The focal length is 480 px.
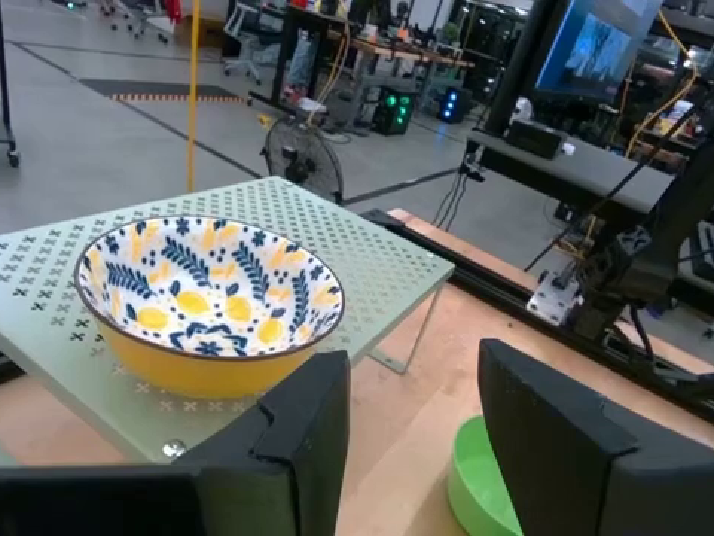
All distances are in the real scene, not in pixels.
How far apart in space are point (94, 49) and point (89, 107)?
1535 mm

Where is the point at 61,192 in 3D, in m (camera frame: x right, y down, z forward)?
(-1.420, -0.362, 2.328)

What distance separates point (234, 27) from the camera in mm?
5167

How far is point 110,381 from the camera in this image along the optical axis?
0.753 ft

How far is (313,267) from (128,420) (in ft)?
0.39

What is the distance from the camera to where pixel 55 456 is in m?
0.34

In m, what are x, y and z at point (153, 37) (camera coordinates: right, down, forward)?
(-2.258, -2.558, 5.381)

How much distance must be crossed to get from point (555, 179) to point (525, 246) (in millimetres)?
2356

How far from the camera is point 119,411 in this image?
217mm

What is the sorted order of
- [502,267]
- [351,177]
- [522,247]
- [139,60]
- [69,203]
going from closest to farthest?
[502,267]
[69,203]
[522,247]
[351,177]
[139,60]

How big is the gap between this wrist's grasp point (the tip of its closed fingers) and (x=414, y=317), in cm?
51.9

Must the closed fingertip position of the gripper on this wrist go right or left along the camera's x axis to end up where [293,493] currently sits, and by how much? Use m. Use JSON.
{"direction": "left", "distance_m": 0.020}

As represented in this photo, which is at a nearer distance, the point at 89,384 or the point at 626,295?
the point at 89,384

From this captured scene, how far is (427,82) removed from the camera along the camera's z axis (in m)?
5.06

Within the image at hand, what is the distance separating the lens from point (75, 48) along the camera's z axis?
443.8cm

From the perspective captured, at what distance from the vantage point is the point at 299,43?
14.822 feet

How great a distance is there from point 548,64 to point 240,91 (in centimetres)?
442.8

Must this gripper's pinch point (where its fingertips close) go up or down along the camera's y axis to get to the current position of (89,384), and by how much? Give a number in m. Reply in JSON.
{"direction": "down", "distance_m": 0.034}

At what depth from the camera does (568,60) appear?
107.5 centimetres

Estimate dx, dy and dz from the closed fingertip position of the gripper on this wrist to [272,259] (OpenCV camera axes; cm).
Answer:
(-6.1, -2.5, 17.4)

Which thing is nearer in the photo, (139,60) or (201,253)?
(201,253)

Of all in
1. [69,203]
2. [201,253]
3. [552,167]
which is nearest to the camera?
[201,253]

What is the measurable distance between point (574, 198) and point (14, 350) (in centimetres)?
99.1

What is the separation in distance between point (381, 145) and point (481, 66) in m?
1.49

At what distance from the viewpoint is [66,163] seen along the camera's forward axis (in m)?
2.60

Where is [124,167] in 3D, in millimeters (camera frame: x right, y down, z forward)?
(-1328, -573, 2764)

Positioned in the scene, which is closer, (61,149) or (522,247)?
(61,149)
